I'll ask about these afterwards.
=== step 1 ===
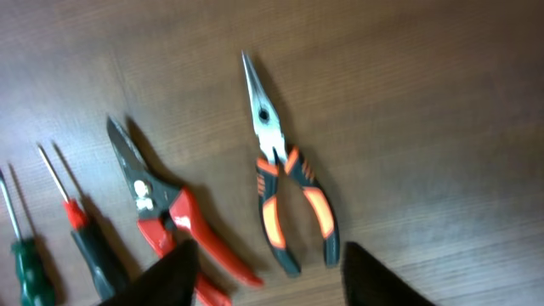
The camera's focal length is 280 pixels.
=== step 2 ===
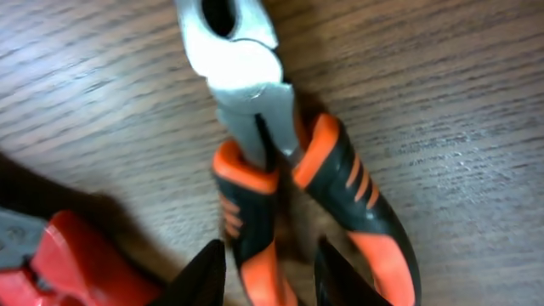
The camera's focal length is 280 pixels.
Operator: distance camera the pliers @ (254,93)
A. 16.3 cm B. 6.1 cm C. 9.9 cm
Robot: B
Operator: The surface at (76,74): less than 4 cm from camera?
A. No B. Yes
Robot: A
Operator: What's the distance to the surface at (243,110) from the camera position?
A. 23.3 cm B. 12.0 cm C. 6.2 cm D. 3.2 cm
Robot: C
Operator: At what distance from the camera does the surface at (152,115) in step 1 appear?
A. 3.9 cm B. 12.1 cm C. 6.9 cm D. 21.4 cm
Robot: D
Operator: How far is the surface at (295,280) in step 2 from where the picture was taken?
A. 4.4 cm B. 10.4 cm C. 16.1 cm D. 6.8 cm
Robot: B
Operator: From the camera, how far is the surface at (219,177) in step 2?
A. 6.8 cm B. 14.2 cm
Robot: A
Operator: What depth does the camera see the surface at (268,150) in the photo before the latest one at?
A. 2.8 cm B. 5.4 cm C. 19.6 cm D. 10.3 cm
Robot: C
